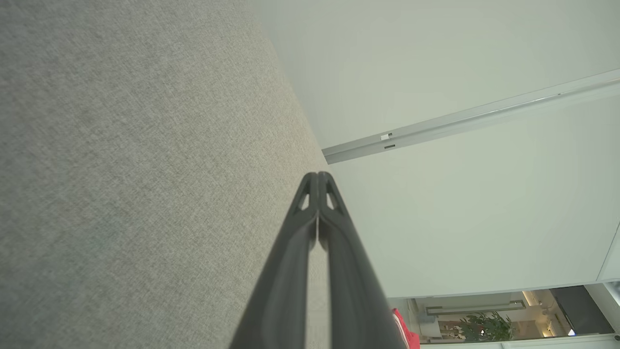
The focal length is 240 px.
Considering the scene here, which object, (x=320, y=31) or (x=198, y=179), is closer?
(x=198, y=179)

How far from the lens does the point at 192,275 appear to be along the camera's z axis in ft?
0.521

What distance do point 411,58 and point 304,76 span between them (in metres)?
0.296

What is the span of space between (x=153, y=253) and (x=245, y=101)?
0.174 metres

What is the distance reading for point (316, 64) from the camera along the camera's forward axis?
2.216 ft

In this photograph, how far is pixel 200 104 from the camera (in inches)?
7.85

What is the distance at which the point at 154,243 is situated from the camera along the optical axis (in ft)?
0.465

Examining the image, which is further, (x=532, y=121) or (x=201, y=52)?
(x=532, y=121)

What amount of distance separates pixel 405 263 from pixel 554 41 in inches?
38.41

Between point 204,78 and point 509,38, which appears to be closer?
point 204,78

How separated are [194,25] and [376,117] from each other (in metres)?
0.610

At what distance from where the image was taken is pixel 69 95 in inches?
4.62

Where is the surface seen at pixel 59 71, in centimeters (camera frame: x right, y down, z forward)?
(-13.2, -4.8, 11.5)

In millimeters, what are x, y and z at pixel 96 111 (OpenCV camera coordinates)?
(-122, -29, 127)

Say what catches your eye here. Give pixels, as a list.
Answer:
- garment [403, 334]
- plant [484, 327]

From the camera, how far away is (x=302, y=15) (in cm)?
61.2

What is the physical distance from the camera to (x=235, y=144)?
227 millimetres

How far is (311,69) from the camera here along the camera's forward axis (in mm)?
687
